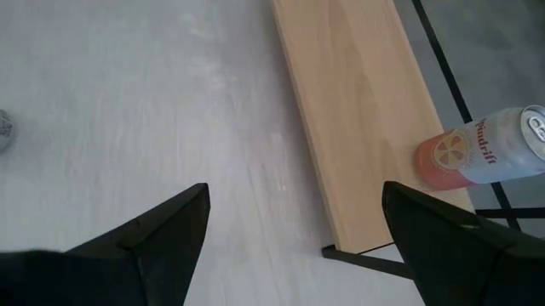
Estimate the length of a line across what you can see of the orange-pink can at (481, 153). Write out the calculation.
Actual size ~ 6.2 cm
Edge pixels: (476, 120), (487, 183)
Size in pixels = sqrt((487 - 476)**2 + (183 - 120)**2) = 64 px
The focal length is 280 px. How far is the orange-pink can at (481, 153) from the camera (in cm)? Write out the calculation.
Distance = focal length * actual size / size in pixels = 280 * 6.2 / 64 = 27.1 cm
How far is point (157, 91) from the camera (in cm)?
33.4
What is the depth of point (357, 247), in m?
0.29
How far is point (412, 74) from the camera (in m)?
0.39
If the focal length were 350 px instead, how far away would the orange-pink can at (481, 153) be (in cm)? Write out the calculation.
Distance = focal length * actual size / size in pixels = 350 * 6.2 / 64 = 33.9 cm
